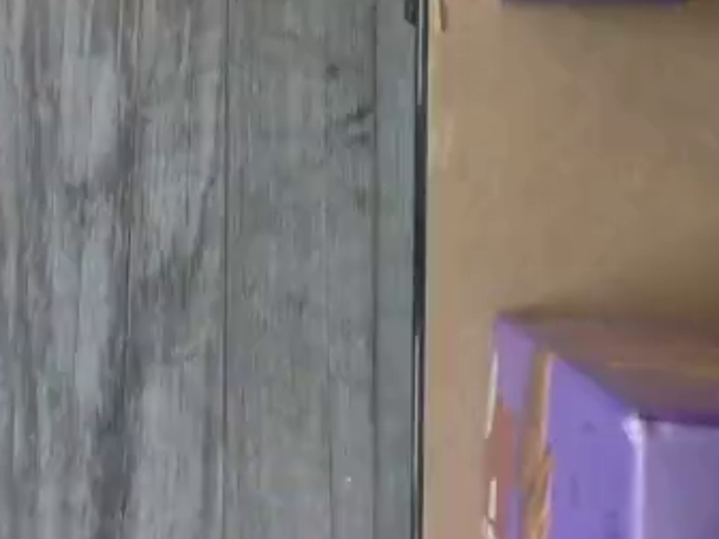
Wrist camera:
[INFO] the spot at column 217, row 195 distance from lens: 41.0cm.
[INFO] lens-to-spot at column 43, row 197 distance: 41.1cm.
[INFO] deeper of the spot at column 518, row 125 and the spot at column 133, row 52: The spot at column 133, row 52.
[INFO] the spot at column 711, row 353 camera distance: 22.3cm.
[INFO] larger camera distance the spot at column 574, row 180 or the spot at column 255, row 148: The spot at column 255, row 148.
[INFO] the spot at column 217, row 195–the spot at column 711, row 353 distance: 21.9cm.
